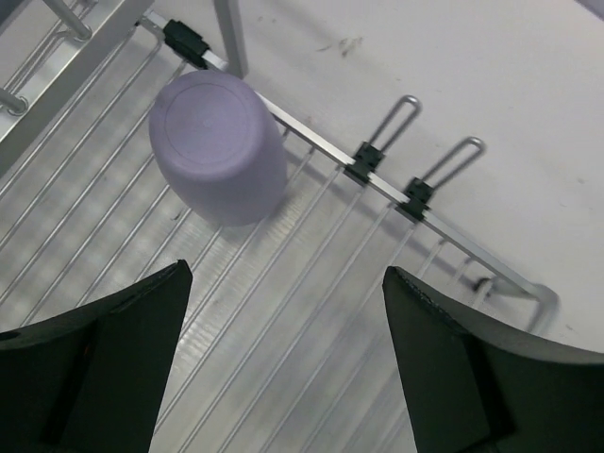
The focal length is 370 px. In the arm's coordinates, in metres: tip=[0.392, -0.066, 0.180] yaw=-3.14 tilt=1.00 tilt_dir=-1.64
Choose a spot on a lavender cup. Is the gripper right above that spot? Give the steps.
Lavender cup: at (216, 146)
Spot straight below the gripper: (274, 272)
Error right in the picture ≈ -0.031 m
Error up in the picture ≈ 0.056 m
Picture right, in the arm's axes = (cos(yaw), sin(yaw)) = (cos(-3.14), sin(-3.14)) = (-1.000, -0.002)
Picture up, in the arm's axes = (-sin(yaw), cos(yaw)) = (0.002, -1.000)
Move = error right * picture right + error up * picture up = -0.031 * (-1.000, -0.002) + 0.056 * (0.002, -1.000) = (0.031, -0.056) m
Target = tip + move = (0.392, -0.066) + (0.031, -0.056) = (0.423, -0.122) m
Distance to move = sqrt(0.031^2 + (-0.056)^2) = 0.064 m
Lined up (within 0.02 m)? 0.064 >= 0.02, so no
